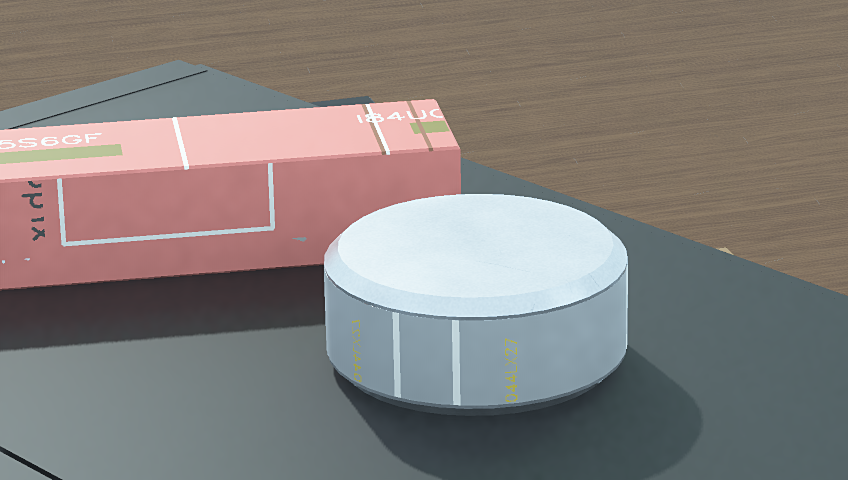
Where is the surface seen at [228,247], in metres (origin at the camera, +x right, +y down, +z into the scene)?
(-0.059, 0.002, 0.911)

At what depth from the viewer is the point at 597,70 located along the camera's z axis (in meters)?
4.602

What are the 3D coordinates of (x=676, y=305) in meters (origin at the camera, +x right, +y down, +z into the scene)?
(0.074, 0.019, 0.885)

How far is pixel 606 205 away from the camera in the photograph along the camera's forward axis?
4.075 m

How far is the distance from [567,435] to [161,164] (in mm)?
170

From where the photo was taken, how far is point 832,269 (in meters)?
3.852

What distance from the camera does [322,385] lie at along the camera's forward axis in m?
0.837

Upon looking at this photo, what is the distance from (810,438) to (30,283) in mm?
248

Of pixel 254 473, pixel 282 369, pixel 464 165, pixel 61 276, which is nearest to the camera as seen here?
pixel 254 473

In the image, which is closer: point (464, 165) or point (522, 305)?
point (522, 305)

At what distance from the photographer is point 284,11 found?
16.105 ft

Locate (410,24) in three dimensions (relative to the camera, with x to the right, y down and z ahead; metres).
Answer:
(-0.022, -0.347, 4.832)

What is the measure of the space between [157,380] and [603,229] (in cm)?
13.2

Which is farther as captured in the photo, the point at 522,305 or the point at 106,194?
the point at 106,194

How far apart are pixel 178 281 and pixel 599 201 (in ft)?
10.489

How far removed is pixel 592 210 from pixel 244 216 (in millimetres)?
118

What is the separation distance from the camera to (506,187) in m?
0.977

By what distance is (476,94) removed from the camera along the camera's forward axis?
450.9 centimetres

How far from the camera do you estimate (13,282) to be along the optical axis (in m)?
0.904

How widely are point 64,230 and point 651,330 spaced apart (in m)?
0.179

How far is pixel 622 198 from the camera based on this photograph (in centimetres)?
409.9

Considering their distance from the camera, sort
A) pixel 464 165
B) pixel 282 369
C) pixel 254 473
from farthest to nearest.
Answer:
pixel 464 165
pixel 282 369
pixel 254 473
